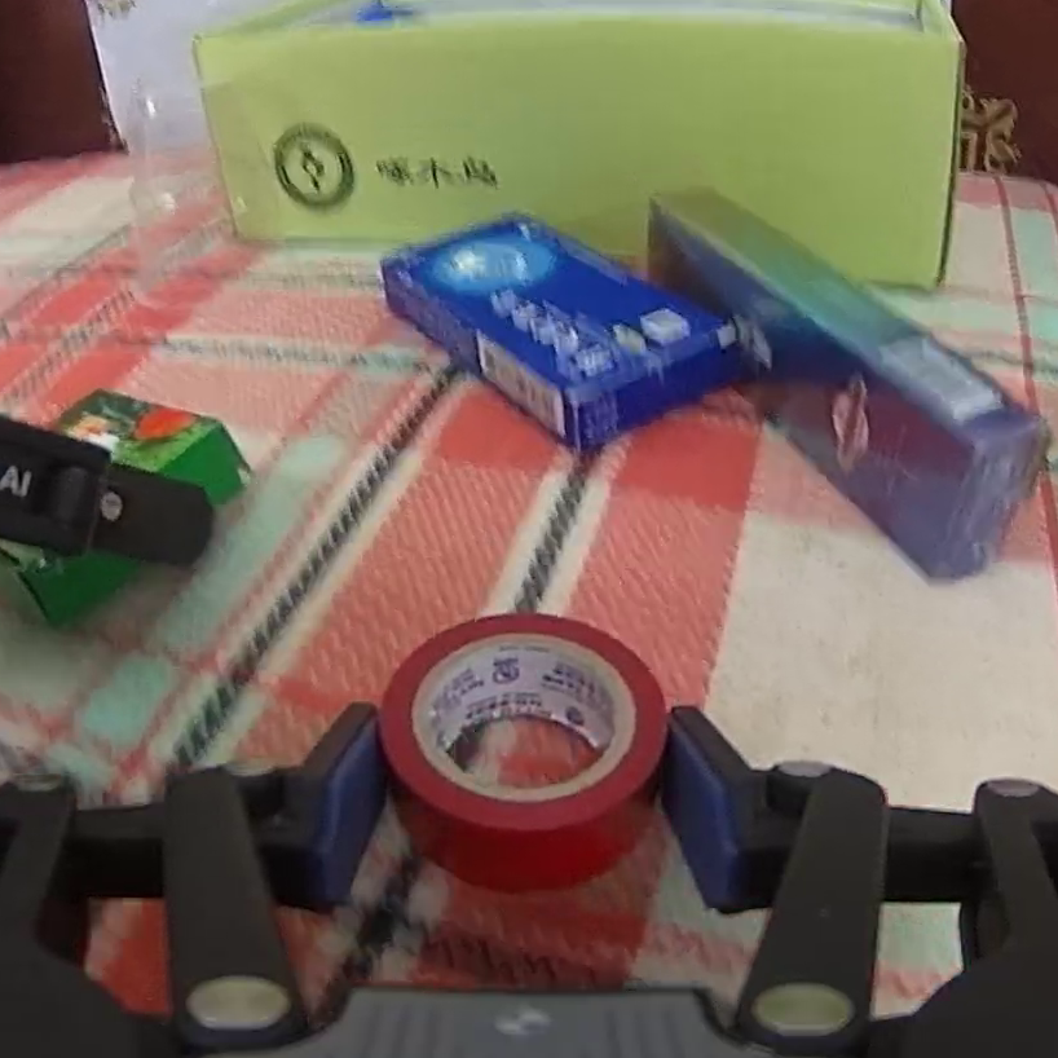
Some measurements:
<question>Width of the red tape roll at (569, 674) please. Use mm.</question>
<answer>Around 37 millimetres, I'd say.</answer>
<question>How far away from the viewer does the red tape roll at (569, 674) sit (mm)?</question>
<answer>142 millimetres, roughly.</answer>
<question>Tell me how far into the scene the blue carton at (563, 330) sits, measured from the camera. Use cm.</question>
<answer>26.0 centimetres from the camera.</answer>
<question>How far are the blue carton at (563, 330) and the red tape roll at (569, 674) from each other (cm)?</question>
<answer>Close to 13.8 centimetres.</answer>
